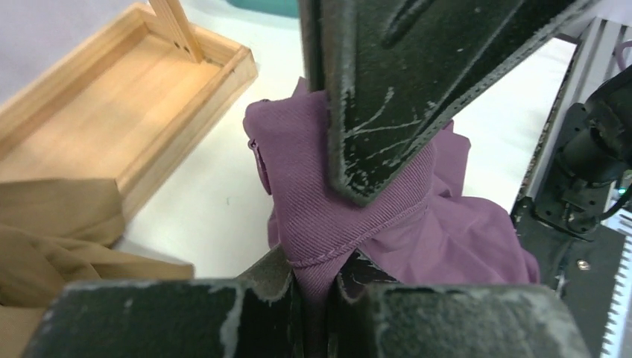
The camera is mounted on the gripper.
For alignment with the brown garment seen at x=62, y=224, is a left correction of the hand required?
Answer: yep
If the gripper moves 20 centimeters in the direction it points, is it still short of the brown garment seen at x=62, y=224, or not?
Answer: nope
